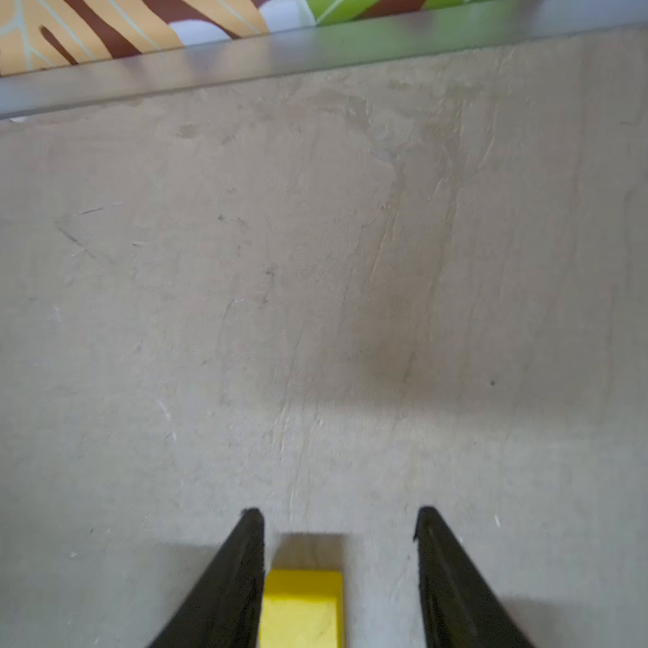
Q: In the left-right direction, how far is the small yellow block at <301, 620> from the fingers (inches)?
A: Maybe 0.5 in left.
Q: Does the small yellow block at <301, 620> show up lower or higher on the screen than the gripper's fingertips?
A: In the picture, the small yellow block at <301, 620> appears lower than the gripper's fingertips.
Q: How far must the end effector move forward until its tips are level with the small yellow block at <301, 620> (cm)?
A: The small yellow block at <301, 620>: 0.6 cm.
